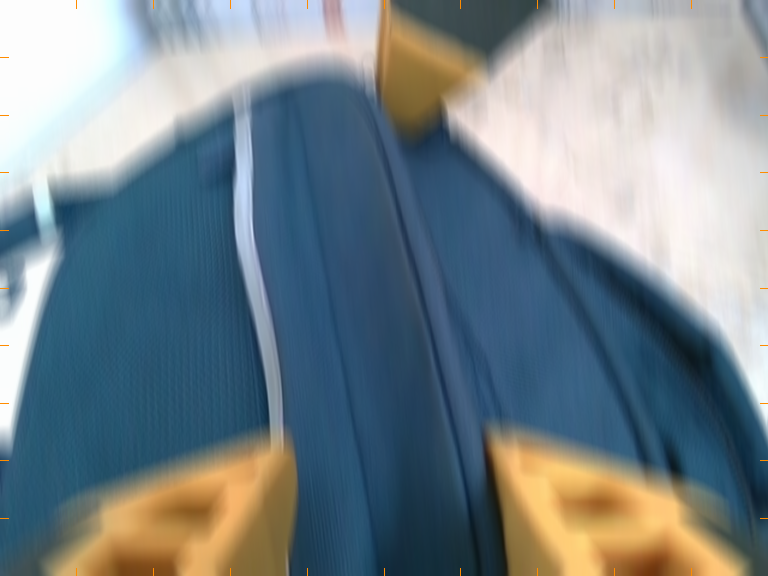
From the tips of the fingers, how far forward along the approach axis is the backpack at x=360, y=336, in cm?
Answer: 2.7
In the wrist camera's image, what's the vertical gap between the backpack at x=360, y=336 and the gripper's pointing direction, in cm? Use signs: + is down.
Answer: -1.3
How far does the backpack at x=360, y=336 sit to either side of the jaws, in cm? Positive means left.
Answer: 0.7
